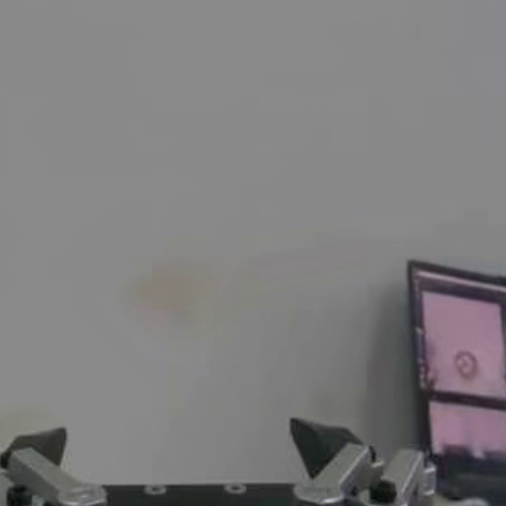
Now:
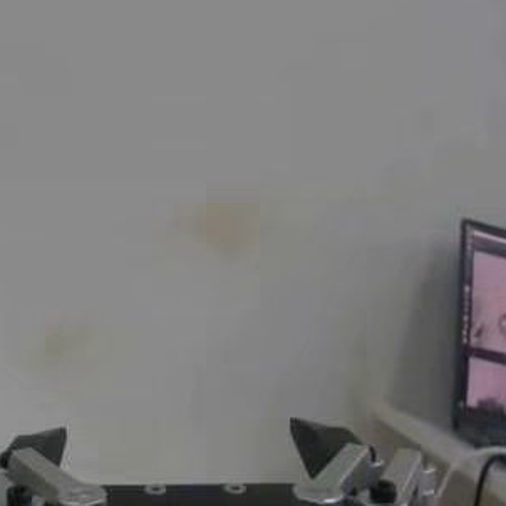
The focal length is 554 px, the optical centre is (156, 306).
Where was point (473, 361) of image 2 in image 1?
[433, 404]
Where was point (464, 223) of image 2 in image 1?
[410, 265]
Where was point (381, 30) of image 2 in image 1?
[308, 82]
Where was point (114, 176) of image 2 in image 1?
[52, 244]
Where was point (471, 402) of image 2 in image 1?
[437, 449]
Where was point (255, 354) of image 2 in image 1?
[213, 415]
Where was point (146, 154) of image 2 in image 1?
[83, 219]
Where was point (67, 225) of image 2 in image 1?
[6, 298]
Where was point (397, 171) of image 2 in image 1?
[339, 218]
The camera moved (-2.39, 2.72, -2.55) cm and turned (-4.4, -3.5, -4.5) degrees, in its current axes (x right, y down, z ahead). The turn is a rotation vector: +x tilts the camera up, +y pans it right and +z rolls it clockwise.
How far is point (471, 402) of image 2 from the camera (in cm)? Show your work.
In image 1: (437, 449)
Lens distortion: small
With the camera's turn undone = (437, 449) rotated by (4.4, 3.5, 4.5) degrees = (464, 431)
Parallax in y = 431 - 402 = 29 px
Pixels from centre = 431 - 306 = 125 px
Depth = (focal length * move down - pixels from centre * move ahead) / parallax = (554 * 2.72 - 125 * (-2.55)) / 29 = (1506.88 - (-318.75)) / 29 = 1825.63 / 29 = 63.0 cm
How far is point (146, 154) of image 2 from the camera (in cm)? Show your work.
In image 1: (83, 219)
Lens distortion: small
With the camera's turn undone = (83, 219) rotated by (4.4, 3.5, 4.5) degrees = (125, 171)
Parallax in x = 125 - 146 = -21 px
Pixels from centre = 125 - 156 = -31 px
Depth = (focal length * move right - pixels from centre * move ahead) / parallax = (554 * (-2.39) - (-31) * (-2.55)) / (-21) = (-1324.06 - 79.05) / (-21) = -1403.11 / (-21) = 66.8 cm
